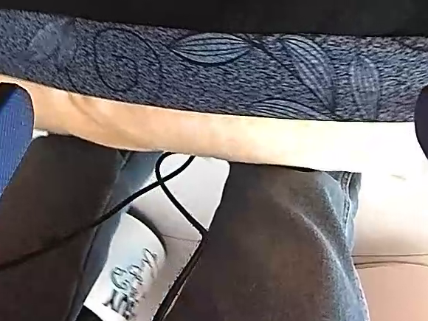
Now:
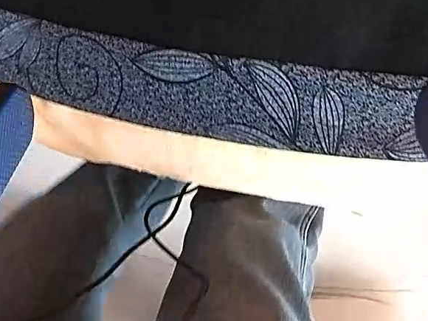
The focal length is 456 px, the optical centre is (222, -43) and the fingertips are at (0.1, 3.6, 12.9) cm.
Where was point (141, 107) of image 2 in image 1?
[181, 92]
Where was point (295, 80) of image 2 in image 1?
[330, 51]
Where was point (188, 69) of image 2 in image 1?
[225, 50]
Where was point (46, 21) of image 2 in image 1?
[81, 19]
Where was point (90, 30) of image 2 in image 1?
[125, 22]
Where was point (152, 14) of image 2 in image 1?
[180, 2]
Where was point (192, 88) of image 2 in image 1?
[230, 69]
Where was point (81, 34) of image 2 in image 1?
[116, 27]
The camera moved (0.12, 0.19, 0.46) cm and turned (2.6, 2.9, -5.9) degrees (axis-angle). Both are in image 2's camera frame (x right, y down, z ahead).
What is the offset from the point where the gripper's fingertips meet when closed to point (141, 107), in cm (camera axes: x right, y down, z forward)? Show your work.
Match in image 1: (181, 92)
Lens distortion: small
Corrected for the turn = (181, 92) rotated by (-2.6, -2.9, 5.9) degrees = (142, 110)
Disparity in y = 110 − 107 = 3 px, too small to triangulate
Depth by eye ≈ 26.0 cm
Right of the camera ≈ -4.9 cm
Down from the camera ≈ 9.0 cm
From the fingertips = (right, down, depth) − fingertips = (-4.9, 9.0, 26.0) − (0.1, 3.6, 12.9) = (-5.0, 5.4, 13.1) cm
Is that point where the fingertips would close? no
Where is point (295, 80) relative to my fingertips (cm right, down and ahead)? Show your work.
Match in image 1: (330, 51)
Lens distortion: small
Corrected for the turn = (330, 51) rotated by (-2.6, -2.9, 5.9) degrees = (296, 81)
Disparity in x = 296 − 295 = 1 px, too small to triangulate
Depth by eye ≈ 23.3 cm
Right of the camera ≈ 3.9 cm
Down from the camera ≈ 6.5 cm
From the fingertips = (right, down, depth) − fingertips = (3.9, 6.5, 23.3) − (0.1, 3.6, 12.9) = (3.8, 2.9, 10.4) cm
Is that point where the fingertips would close? no
